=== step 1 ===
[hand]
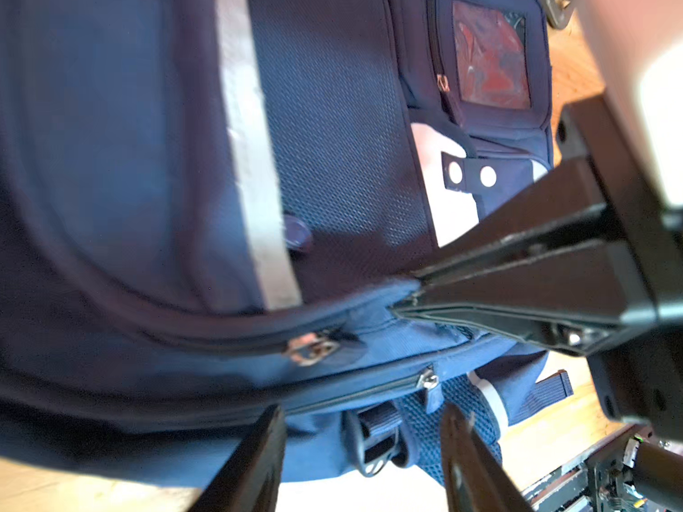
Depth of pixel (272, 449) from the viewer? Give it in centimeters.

8.9 centimeters.

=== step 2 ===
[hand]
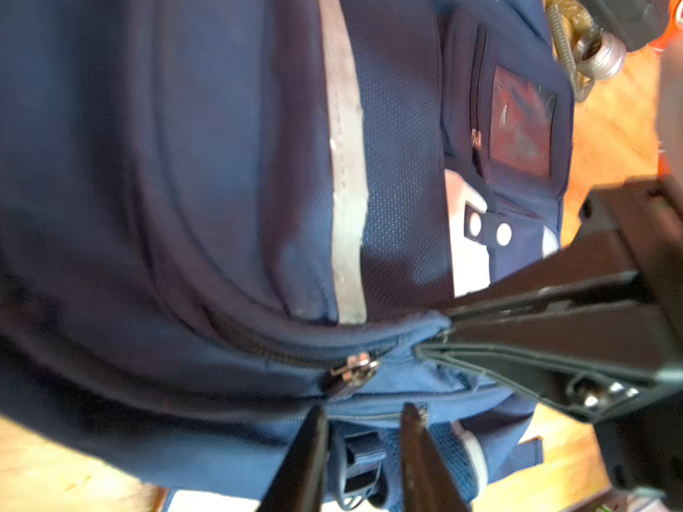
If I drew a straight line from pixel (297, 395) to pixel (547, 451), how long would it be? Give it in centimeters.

39.1 centimeters.

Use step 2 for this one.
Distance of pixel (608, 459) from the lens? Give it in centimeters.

11.1 centimeters.

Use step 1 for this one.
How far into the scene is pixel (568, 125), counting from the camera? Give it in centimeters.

9.6 centimeters.

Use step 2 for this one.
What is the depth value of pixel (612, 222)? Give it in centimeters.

10.3 centimeters.

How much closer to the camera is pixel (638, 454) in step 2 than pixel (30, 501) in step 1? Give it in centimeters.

6.0 centimeters.

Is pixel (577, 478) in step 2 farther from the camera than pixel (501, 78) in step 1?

Yes.

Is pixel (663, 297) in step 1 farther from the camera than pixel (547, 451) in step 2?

No.

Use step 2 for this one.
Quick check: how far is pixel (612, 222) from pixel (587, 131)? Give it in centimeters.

42.9 centimeters.

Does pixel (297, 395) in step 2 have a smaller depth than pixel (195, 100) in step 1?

No.

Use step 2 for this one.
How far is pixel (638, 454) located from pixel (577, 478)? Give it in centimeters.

41.2 centimeters.

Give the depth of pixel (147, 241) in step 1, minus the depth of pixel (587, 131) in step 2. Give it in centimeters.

-32.2 centimeters.

